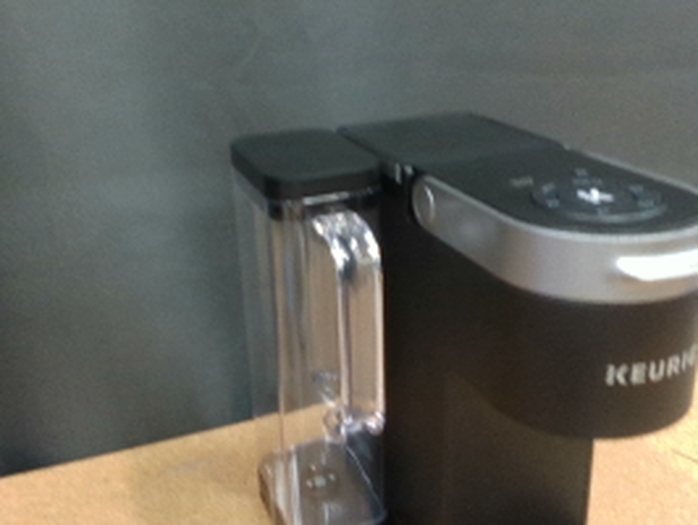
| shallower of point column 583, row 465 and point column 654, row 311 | point column 654, row 311 |
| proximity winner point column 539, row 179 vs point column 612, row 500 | point column 539, row 179 |
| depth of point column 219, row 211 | 69.8 cm |
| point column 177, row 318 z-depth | 72.1 cm |
